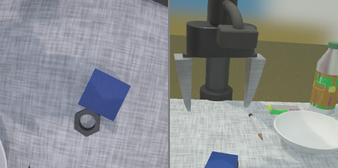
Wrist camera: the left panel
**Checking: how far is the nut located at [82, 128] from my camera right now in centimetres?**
21.1

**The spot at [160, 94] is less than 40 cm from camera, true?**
yes

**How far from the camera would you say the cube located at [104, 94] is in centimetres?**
18.1

